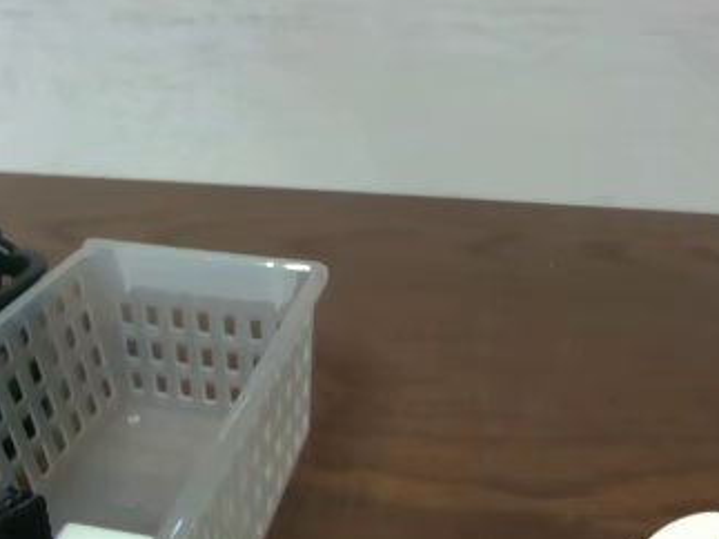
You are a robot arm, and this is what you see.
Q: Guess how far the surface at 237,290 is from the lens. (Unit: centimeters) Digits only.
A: 35.2
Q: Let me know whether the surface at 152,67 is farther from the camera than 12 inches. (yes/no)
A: Yes.
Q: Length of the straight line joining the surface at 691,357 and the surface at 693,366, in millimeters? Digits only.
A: 10
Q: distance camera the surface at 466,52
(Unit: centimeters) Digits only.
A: 54.5
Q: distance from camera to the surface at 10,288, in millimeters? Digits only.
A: 326
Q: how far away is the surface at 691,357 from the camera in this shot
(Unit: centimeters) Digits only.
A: 41.6
